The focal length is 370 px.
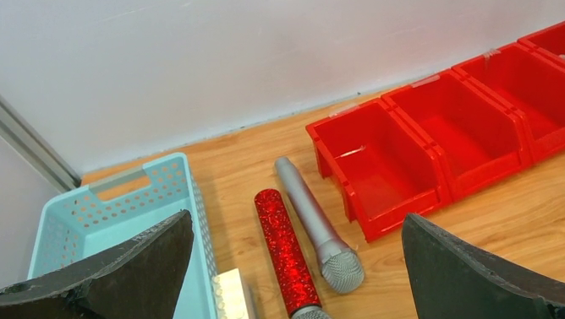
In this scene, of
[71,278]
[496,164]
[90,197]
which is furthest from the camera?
[90,197]

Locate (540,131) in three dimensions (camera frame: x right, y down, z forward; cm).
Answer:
(38.1, -4.2, 52.1)

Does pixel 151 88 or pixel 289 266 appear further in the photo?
pixel 151 88

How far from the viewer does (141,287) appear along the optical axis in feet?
0.329

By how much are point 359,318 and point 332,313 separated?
3.1 centimetres

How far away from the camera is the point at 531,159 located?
1.490 ft

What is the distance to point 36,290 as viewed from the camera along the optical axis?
0.073m

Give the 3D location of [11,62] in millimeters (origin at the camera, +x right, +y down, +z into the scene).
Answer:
(-392, -141, 552)

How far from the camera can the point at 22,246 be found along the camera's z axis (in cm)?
55.6

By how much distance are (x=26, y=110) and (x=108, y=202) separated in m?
0.216

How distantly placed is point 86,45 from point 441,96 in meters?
0.535

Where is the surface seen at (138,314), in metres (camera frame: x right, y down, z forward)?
(-0.039, 0.042, 0.098)

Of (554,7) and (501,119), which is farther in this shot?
(554,7)

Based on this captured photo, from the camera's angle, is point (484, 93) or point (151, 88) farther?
point (151, 88)

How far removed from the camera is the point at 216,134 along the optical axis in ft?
2.256

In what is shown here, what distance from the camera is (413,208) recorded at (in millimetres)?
440

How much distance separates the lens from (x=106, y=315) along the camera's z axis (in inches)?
3.22

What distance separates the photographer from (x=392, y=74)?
26.84 inches

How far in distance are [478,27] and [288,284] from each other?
1.855 ft

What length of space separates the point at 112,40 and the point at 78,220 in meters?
0.271

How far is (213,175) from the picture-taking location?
0.610 meters

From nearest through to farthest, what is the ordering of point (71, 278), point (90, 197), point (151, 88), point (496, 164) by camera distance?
point (71, 278), point (496, 164), point (90, 197), point (151, 88)

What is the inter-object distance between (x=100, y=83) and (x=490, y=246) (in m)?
0.607
